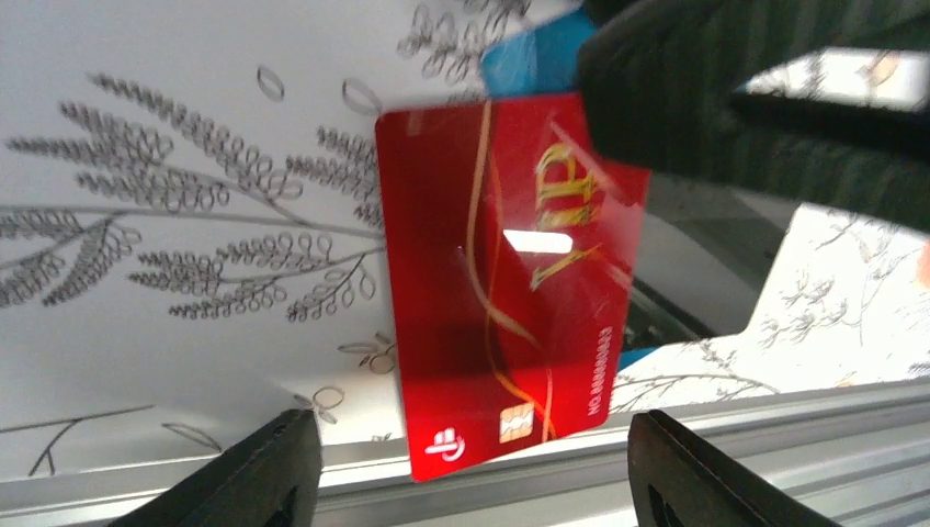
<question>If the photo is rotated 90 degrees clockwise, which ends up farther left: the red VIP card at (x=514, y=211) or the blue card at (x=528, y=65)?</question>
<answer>the red VIP card</answer>
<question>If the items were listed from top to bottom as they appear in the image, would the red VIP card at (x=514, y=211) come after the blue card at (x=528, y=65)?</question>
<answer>yes</answer>
